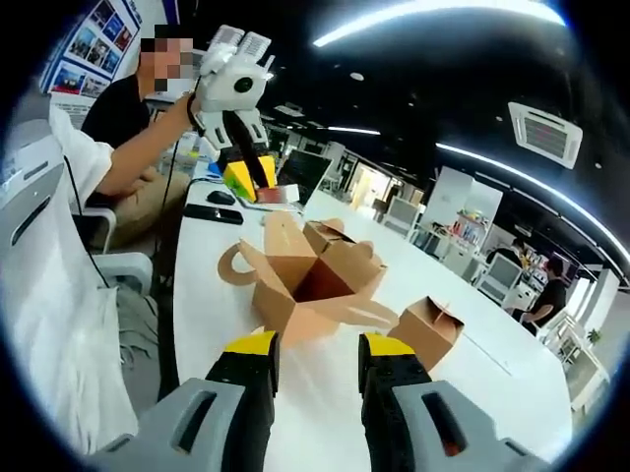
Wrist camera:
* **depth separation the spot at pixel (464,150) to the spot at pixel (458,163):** 100 centimetres
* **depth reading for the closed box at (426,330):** 24 centimetres
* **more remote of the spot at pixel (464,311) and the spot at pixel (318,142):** the spot at pixel (318,142)
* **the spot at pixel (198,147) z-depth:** 179 centimetres
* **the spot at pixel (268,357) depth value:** 8 centimetres
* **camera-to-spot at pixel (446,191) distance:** 444 centimetres
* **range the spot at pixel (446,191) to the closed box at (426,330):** 536 centimetres
